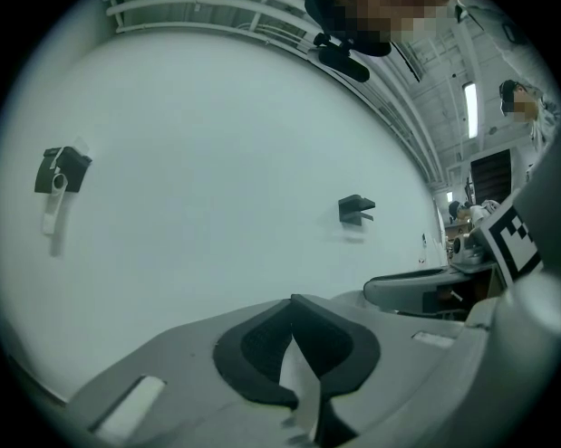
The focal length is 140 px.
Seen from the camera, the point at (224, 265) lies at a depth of 33.7 centimetres.
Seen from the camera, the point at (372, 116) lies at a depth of 118.2 centimetres.
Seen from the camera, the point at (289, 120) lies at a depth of 54.4 centimetres.
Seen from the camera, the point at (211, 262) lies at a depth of 32.6 centimetres.
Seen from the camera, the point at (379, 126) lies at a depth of 120.6 centimetres.
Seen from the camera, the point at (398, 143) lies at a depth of 148.8 centimetres.
